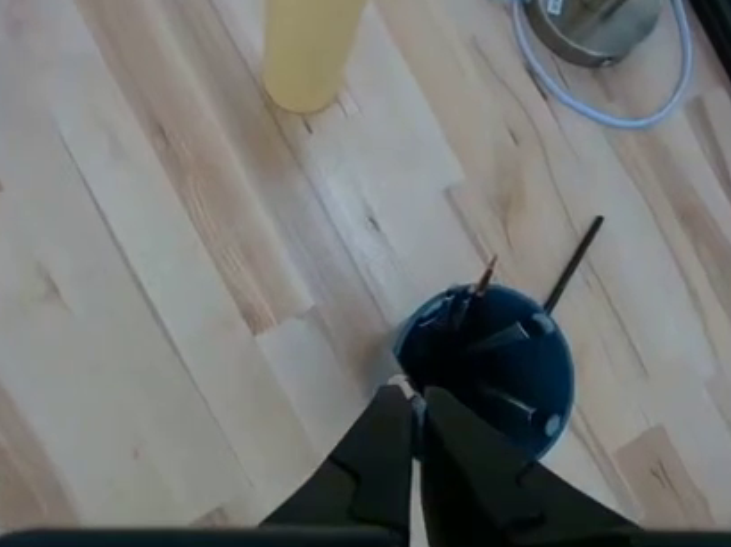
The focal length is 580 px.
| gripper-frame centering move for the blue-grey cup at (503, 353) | right by 5.9 centimetres and down by 6.2 centimetres |
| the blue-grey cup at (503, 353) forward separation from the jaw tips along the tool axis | 16.0 centimetres |
